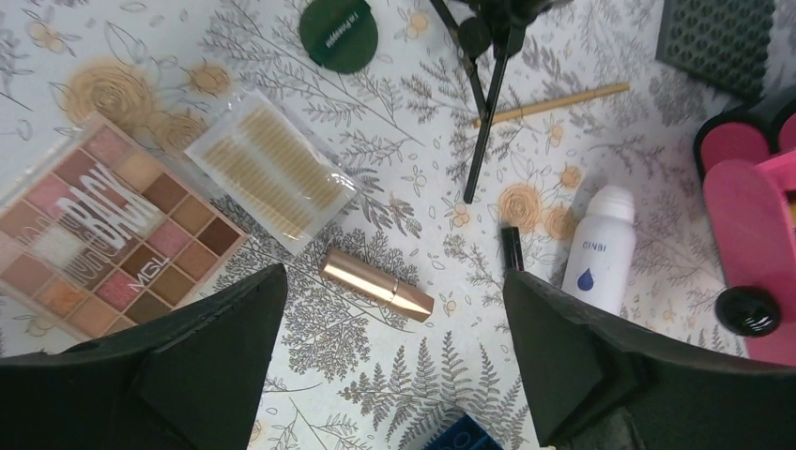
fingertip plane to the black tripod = 15.9 centimeters
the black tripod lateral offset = 5.6 centimeters to the right
